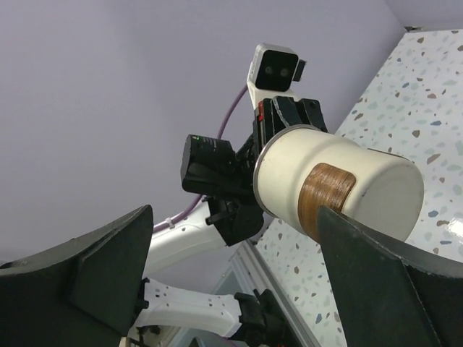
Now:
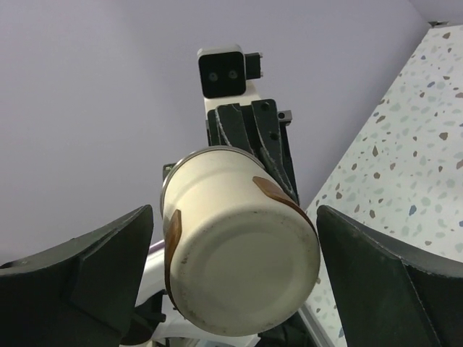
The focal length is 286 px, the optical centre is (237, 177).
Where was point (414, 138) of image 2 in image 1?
[390, 135]
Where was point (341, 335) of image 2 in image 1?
[318, 322]
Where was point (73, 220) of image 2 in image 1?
[49, 209]
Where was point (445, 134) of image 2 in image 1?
[418, 131]
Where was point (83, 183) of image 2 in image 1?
[61, 170]
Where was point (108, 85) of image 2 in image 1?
[91, 70]
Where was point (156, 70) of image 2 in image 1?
[141, 57]
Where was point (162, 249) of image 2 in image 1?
hidden
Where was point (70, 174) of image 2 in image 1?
[47, 161]
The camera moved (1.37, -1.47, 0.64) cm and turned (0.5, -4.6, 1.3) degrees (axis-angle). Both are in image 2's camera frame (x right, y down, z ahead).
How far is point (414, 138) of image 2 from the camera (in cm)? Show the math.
Match in image 1: (390, 135)
Lens distortion: small
Corrected for the turn = (390, 135) rotated by (-0.5, 4.6, -1.3) degrees = (420, 132)
Shift in x = 420 - 414 = 6 px, too small to triangulate
Depth by eye ~ 59.8 cm
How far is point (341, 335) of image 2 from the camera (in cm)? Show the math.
Match in image 1: (318, 322)
Lens distortion: small
Corrected for the turn = (318, 322) rotated by (-0.5, 4.6, -1.3) degrees = (347, 327)
Shift in y = 327 - 335 = -8 px, too small to triangulate
Depth by eye ~ 55.1 cm
